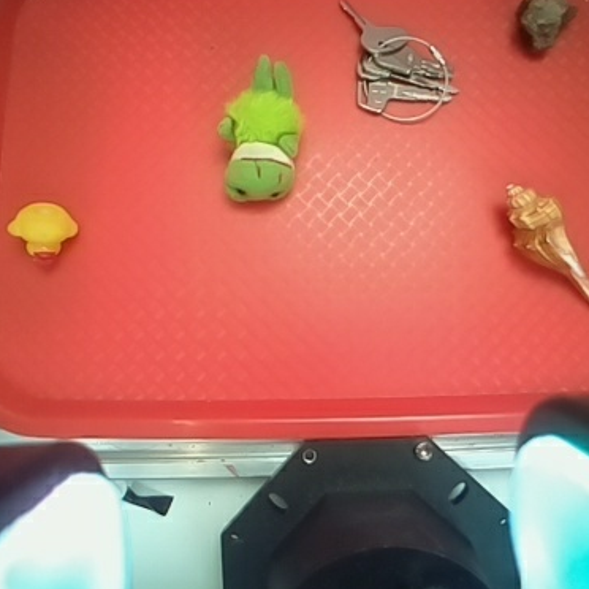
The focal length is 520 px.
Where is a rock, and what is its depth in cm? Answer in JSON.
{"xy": [545, 18], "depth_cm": 29.6}
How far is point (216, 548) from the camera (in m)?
0.288
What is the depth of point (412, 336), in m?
0.296
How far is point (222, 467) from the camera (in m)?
0.292
